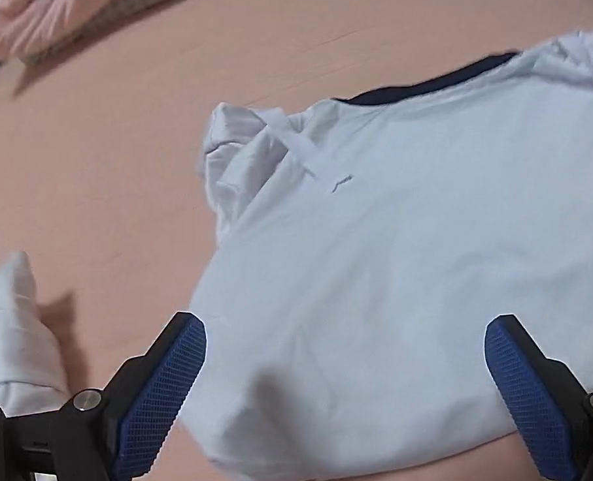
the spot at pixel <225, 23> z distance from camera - 490 mm
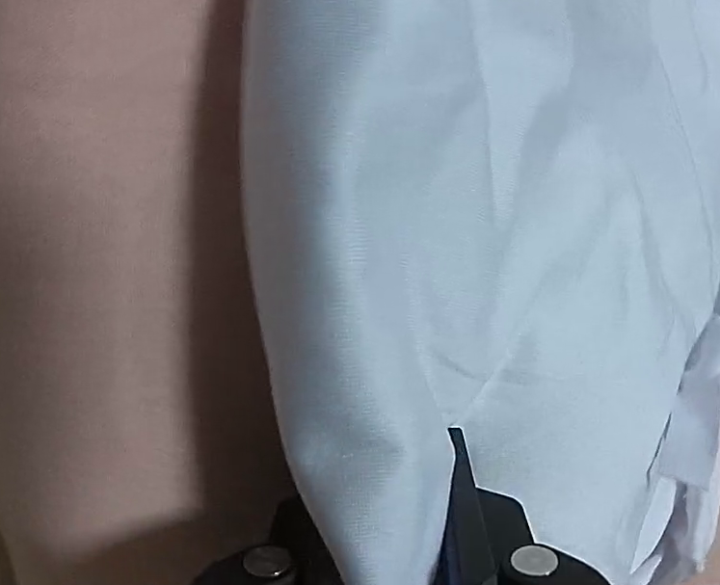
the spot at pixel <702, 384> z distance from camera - 187 mm
